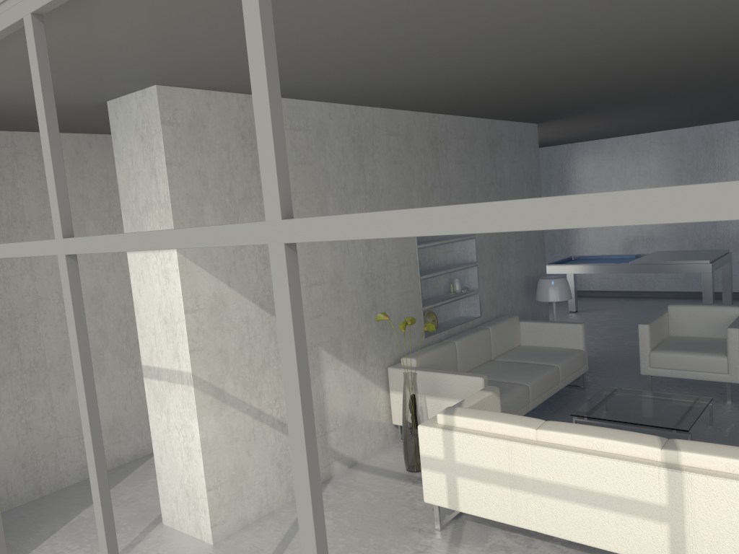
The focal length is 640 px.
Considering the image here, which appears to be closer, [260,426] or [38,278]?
[260,426]

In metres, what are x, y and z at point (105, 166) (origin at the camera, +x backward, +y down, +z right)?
(-4.79, -0.83, -1.98)

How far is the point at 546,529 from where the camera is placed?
305cm

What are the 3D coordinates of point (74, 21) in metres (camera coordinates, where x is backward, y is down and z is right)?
(-2.19, -0.88, -1.01)

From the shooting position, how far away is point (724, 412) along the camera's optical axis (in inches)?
190

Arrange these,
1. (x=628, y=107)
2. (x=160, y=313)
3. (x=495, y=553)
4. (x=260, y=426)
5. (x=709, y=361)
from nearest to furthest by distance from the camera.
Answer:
(x=495, y=553) < (x=160, y=313) < (x=260, y=426) < (x=709, y=361) < (x=628, y=107)

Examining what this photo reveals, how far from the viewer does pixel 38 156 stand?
442 cm

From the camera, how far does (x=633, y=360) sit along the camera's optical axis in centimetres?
649

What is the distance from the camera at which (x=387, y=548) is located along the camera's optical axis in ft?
11.0

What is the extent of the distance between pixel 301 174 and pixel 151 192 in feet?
3.30

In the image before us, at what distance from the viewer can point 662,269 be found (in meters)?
7.40

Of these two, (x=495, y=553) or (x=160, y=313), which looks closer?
(x=495, y=553)

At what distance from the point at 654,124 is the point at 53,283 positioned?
7.23 meters

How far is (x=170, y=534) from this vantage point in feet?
12.2

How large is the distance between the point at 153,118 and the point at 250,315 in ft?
3.99

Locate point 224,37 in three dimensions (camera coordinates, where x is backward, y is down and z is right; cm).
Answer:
(-255, -95, -58)

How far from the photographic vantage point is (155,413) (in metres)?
3.73

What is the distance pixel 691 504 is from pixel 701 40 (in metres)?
2.37

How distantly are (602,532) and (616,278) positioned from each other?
786 cm

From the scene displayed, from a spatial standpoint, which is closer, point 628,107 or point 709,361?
point 709,361

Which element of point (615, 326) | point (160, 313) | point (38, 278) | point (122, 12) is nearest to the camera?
point (122, 12)

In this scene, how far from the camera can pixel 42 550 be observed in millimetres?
3674

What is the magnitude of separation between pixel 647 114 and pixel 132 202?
5615mm
